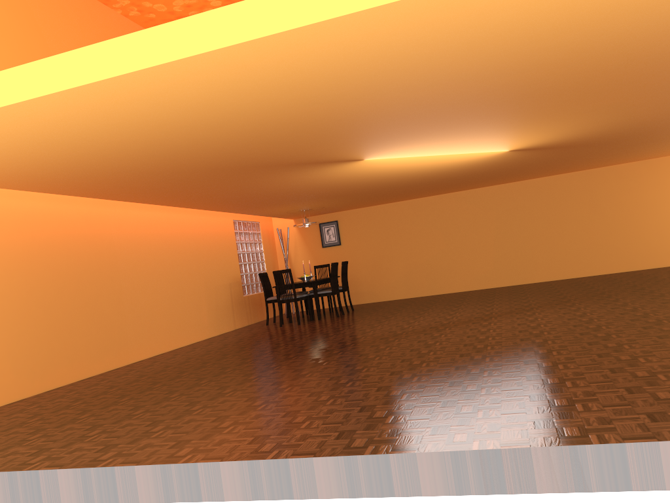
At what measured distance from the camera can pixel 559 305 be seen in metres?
6.14

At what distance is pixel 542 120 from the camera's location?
487 centimetres

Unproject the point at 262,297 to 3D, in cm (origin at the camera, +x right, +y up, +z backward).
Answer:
(-125, -80, -1002)

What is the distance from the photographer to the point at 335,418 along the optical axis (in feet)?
9.47

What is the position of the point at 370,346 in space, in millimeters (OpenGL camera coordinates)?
(314, -840, -5117)

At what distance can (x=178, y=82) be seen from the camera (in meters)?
2.75

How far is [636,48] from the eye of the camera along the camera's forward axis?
325 cm

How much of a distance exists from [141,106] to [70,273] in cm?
326

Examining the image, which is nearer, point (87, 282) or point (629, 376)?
point (629, 376)

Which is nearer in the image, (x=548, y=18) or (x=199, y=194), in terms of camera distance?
(x=548, y=18)

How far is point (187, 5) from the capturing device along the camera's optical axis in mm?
7180

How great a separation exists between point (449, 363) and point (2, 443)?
2.76 metres

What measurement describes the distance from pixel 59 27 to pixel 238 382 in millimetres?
4341

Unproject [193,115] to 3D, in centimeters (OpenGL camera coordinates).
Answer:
(-81, 78, -332)

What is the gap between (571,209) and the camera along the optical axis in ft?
31.1

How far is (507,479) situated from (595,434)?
366 millimetres

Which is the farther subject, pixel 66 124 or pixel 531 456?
pixel 66 124

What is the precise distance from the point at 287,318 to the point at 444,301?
2625 mm

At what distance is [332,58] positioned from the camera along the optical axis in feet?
8.94

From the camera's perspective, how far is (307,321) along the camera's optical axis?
845 centimetres

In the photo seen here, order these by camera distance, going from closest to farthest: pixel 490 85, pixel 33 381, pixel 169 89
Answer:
pixel 169 89, pixel 490 85, pixel 33 381

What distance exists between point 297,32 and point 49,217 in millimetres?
4127

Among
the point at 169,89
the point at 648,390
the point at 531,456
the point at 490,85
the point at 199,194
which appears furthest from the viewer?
the point at 199,194
